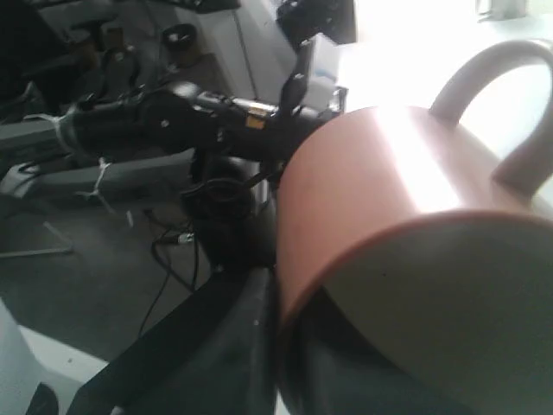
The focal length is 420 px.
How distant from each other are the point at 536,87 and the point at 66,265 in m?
1.786

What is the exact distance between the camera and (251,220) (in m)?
0.460

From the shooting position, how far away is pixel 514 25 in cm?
98.0

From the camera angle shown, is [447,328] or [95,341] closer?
[447,328]

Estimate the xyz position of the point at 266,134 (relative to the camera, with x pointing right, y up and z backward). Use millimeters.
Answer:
(-8, 52, -388)

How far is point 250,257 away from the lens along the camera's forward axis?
502 mm

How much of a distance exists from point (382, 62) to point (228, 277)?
0.647 m

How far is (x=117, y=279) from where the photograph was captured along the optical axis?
5.589ft

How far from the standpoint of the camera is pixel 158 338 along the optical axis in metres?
0.486

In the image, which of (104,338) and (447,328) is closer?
(447,328)

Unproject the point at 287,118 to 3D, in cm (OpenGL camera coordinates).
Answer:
(1.0, 6.4, -37.4)

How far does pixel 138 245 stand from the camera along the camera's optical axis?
183.0 centimetres

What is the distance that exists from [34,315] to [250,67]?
1.296 metres

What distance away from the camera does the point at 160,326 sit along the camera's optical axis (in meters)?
0.497

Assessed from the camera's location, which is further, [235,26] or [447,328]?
[235,26]

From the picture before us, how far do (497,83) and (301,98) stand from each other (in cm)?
59.7

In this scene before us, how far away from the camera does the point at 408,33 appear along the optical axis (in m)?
1.047

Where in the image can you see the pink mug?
[389,199]
